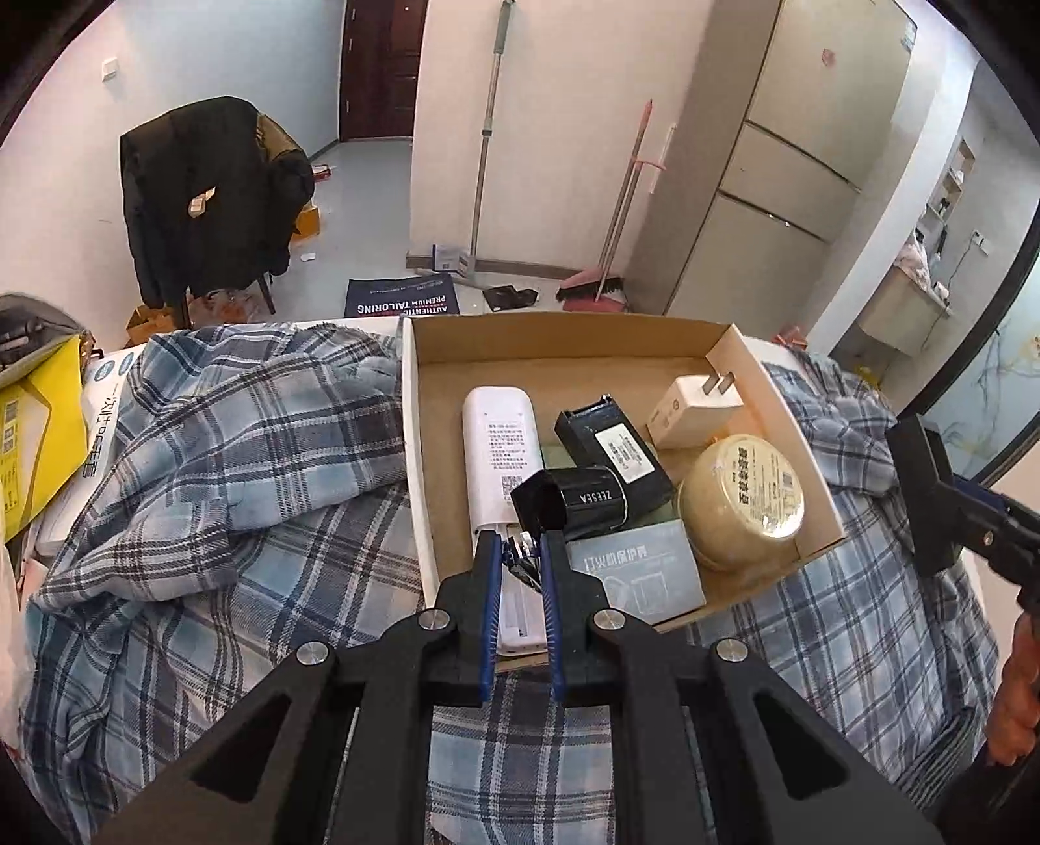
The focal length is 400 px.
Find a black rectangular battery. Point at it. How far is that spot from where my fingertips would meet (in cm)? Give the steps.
Where the fingertips would meet: pixel (518, 542), depth ~ 13.1 cm
Black rectangular battery: pixel (618, 449), depth ~ 20.0 cm
Forward = object depth - fingertip depth = 20.0 - 13.1 = 6.9 cm
Right of the fingertips ~ 5.1 cm
Down from the fingertips ~ -2.9 cm
Total distance = sqrt(forward**2 + right**2 + down**2) = sqrt(6.9**2 + 5.1**2 + (-2.9)**2) = 9.1 cm
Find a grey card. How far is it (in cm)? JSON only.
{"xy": [634, 572], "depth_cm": 16.6}
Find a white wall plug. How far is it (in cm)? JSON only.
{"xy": [693, 413], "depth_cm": 20.8}
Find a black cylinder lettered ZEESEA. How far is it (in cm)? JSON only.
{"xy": [579, 504], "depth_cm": 16.1}
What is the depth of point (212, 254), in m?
0.837
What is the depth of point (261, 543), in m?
0.167
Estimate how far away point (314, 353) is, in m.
0.229
